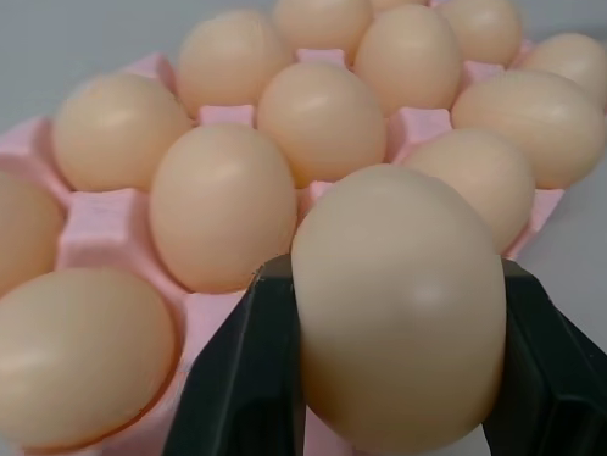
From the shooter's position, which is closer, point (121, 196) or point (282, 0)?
point (121, 196)

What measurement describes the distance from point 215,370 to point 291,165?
7.9 cm

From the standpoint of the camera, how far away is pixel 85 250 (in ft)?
0.39

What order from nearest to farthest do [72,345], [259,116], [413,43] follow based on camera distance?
1. [72,345]
2. [259,116]
3. [413,43]

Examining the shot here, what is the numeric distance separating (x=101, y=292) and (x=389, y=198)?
66mm

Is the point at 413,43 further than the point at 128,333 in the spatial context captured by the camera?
Yes

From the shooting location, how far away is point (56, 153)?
5.40 inches

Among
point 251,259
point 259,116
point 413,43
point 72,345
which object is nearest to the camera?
point 72,345

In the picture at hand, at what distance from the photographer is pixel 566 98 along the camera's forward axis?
0.14 meters

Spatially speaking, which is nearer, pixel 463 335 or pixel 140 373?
pixel 463 335

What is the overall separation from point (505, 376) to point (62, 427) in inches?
3.24

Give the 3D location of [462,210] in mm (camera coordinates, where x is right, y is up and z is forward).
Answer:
(26, 3, 76)

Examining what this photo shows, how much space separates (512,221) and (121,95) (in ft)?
0.36

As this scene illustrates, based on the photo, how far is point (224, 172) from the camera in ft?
0.38

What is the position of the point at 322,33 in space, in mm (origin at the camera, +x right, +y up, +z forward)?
(7, 71, 175)

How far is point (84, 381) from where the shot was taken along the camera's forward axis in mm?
95

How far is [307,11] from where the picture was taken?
17.8 cm

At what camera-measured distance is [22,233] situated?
119 millimetres

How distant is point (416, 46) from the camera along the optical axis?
0.16 metres

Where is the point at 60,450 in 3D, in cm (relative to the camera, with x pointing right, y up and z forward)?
(-4.8, -4.4, 9.6)

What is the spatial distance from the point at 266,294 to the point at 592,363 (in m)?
0.05

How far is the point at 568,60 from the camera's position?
0.17 metres

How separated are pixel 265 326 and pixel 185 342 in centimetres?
5.5
